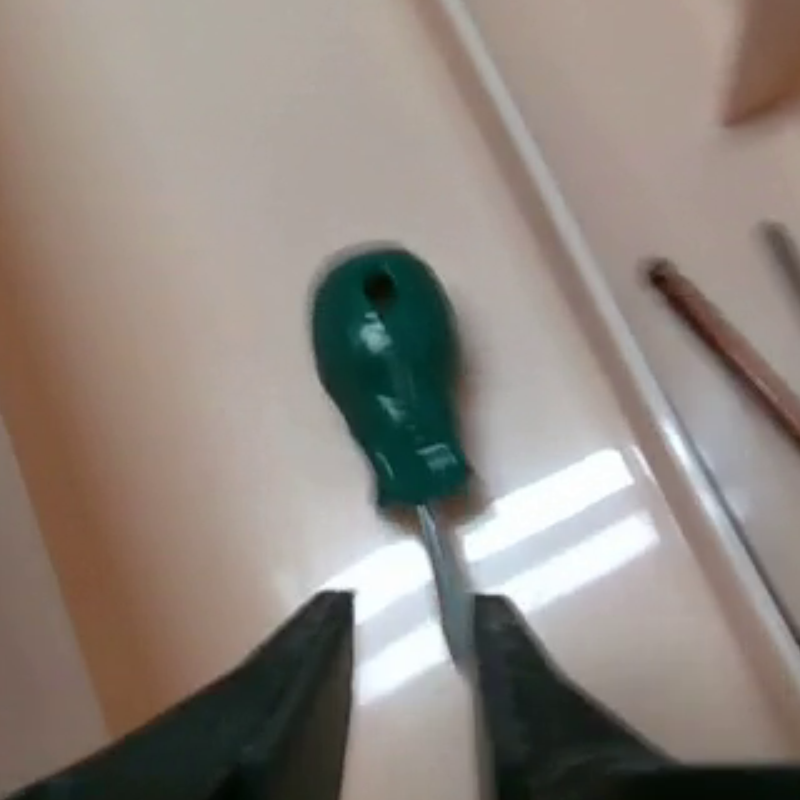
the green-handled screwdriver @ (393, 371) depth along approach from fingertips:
0.08 m.
